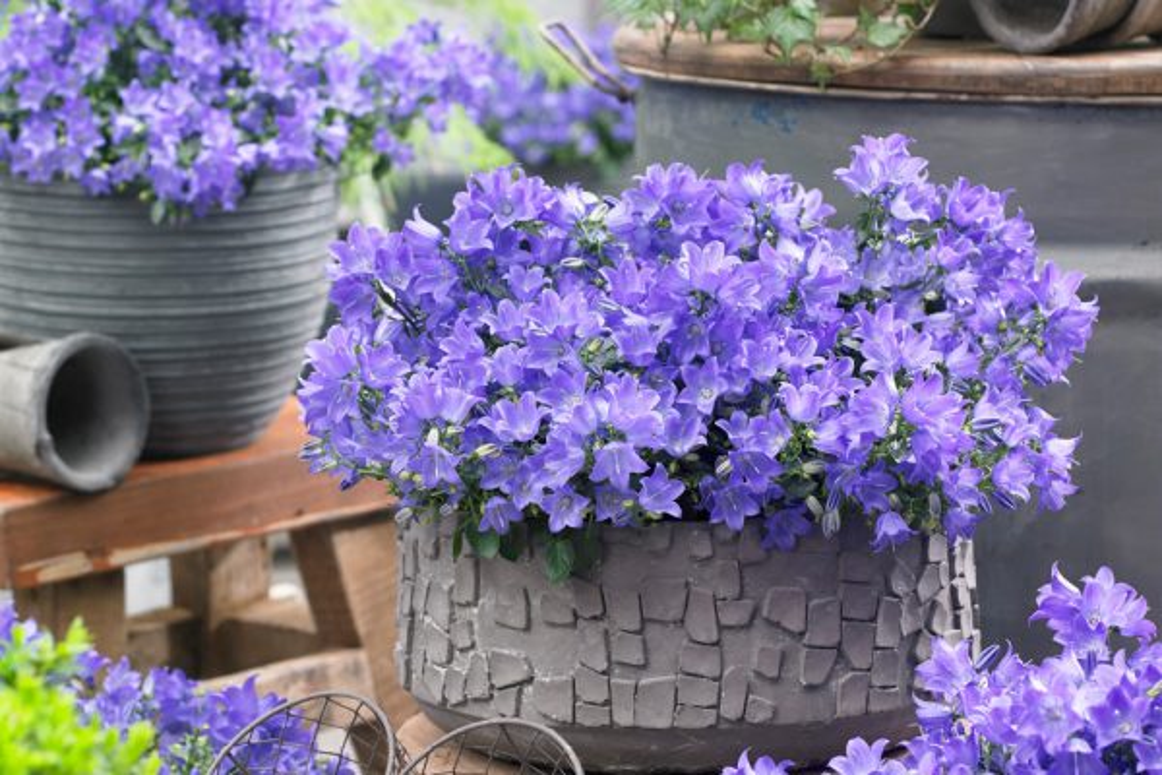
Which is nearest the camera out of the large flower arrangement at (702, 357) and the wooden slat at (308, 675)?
large flower arrangement
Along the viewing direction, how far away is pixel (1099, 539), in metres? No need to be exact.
1.7
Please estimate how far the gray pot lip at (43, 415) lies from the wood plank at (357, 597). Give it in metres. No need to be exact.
0.3
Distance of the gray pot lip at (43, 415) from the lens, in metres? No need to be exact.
1.9
